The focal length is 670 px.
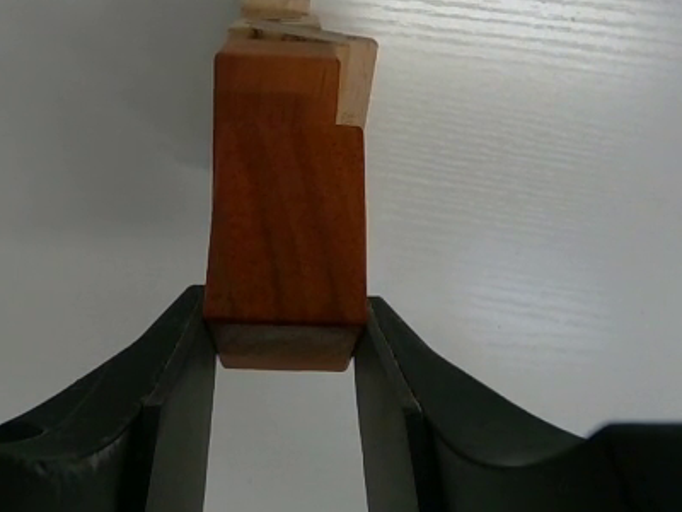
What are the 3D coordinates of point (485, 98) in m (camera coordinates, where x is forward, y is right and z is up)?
(0.263, 0.056, 0.062)

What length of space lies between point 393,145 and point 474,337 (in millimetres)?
97

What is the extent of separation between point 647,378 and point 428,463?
0.943ft

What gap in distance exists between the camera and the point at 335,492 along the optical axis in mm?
341

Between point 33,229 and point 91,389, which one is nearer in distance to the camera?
point 91,389

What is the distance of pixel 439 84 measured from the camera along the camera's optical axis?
260mm

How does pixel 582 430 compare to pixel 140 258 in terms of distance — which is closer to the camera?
pixel 140 258

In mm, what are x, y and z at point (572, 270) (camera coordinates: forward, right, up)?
(297, 99, -6)

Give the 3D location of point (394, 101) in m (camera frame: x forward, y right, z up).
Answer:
(0.261, 0.021, 0.061)

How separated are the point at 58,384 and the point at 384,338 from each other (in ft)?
0.798

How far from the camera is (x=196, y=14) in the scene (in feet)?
0.795

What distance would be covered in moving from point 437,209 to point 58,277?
165 mm

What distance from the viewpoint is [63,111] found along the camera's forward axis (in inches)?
10.01

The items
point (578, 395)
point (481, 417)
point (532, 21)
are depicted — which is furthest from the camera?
point (578, 395)

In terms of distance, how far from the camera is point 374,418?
11.3 cm

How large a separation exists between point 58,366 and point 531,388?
0.218 meters

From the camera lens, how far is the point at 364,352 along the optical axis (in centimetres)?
12.4

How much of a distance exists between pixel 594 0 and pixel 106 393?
23.6 cm

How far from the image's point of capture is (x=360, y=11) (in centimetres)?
24.6

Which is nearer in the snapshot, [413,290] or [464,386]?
[464,386]

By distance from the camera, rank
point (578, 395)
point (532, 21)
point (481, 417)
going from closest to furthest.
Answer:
point (481, 417), point (532, 21), point (578, 395)

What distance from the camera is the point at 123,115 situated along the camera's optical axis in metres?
0.256

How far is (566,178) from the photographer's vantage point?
0.916 ft
